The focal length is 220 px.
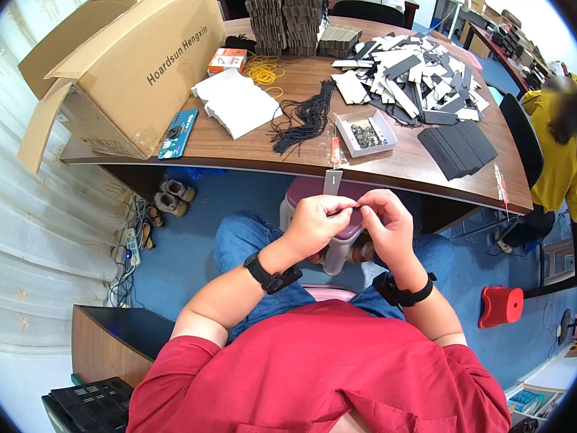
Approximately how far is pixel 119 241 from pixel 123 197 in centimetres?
27.9

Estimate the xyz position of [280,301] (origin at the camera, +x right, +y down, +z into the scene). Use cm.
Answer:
(-1.8, 20.1, 49.9)

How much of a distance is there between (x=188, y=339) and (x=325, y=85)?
0.61 metres

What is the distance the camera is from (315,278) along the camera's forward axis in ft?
3.53

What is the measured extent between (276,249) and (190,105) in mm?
489

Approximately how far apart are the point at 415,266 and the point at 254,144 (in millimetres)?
387

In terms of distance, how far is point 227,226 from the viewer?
55.9cm

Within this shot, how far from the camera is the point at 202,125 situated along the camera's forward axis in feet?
1.61

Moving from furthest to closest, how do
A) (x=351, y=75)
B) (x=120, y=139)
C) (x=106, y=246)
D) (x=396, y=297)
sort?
(x=106, y=246)
(x=351, y=75)
(x=120, y=139)
(x=396, y=297)

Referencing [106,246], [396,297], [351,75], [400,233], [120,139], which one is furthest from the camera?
[106,246]

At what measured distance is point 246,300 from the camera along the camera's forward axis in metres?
0.32

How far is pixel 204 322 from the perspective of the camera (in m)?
0.28

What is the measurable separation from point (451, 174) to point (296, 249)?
15.23 inches

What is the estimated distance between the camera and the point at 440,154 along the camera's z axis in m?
0.41

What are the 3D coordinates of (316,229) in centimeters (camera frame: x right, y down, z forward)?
(3.8, 1.8, 29.8)

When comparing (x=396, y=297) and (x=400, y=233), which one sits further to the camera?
(x=396, y=297)

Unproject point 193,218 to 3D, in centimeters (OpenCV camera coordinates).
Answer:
(-55.8, 1.3, 122.5)

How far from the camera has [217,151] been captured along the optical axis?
458mm

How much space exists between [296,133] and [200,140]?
227 mm

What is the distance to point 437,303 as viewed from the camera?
29.2 cm

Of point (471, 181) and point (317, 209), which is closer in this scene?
point (317, 209)

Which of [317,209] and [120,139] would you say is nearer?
[317,209]

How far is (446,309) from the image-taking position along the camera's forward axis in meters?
0.29
